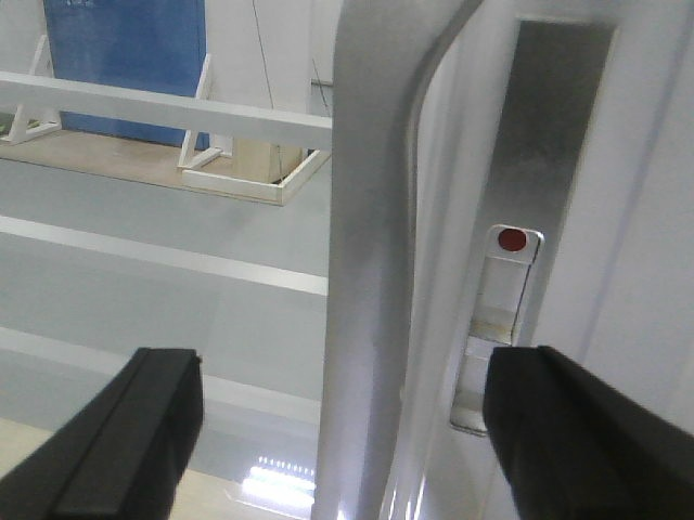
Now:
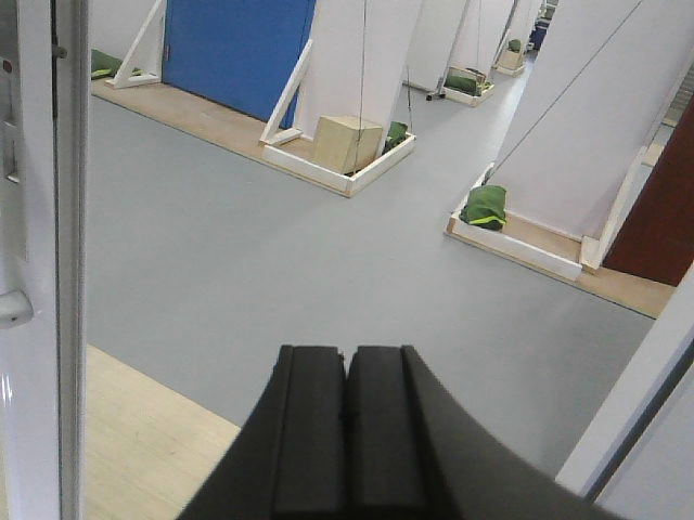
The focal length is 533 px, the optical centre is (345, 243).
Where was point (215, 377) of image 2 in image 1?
hidden
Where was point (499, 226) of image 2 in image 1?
hidden
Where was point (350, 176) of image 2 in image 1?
[278, 183]
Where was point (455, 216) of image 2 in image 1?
hidden
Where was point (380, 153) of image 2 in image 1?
[305, 155]
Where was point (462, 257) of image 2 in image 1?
hidden
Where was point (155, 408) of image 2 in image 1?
hidden
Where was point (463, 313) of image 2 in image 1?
hidden
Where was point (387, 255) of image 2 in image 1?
hidden
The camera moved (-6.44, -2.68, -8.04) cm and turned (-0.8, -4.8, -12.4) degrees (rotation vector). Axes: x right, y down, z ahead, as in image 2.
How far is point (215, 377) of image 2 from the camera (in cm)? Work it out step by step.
Match in image 1: hidden, so can't triangulate
Depth by eye ≈ 147.0 cm
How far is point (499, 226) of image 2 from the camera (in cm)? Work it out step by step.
Match in image 1: hidden, so can't triangulate
Depth by eye ≈ 256.8 cm
